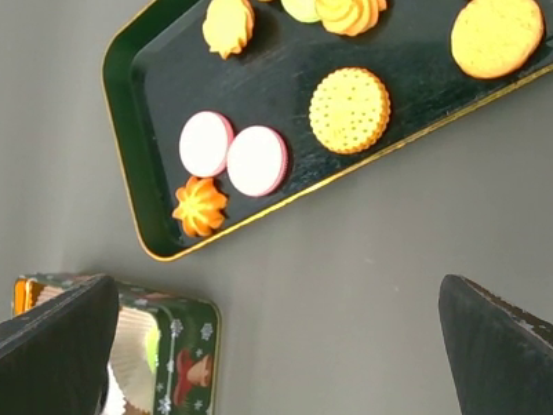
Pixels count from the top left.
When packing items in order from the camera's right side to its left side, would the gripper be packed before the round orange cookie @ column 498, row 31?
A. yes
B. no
B
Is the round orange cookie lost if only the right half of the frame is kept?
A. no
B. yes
A
